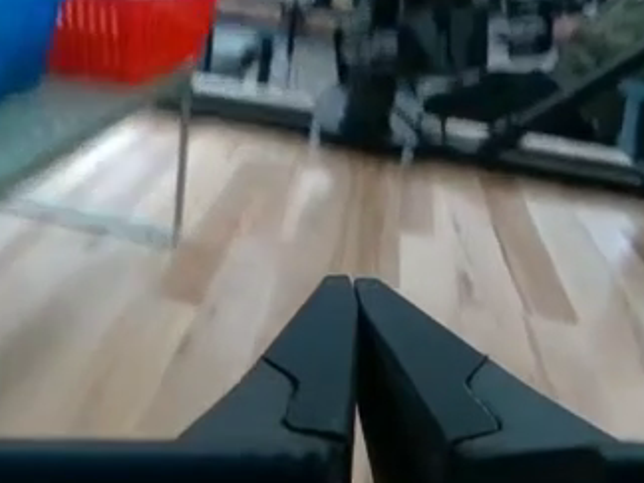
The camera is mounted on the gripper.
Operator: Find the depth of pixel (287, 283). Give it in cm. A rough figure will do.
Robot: approximately 43 cm
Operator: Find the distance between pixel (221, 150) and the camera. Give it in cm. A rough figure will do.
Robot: approximately 60 cm
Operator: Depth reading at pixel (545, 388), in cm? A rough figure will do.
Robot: approximately 37 cm
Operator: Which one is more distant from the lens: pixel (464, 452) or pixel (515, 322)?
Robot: pixel (515, 322)
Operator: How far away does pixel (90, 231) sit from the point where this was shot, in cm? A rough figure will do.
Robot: approximately 44 cm
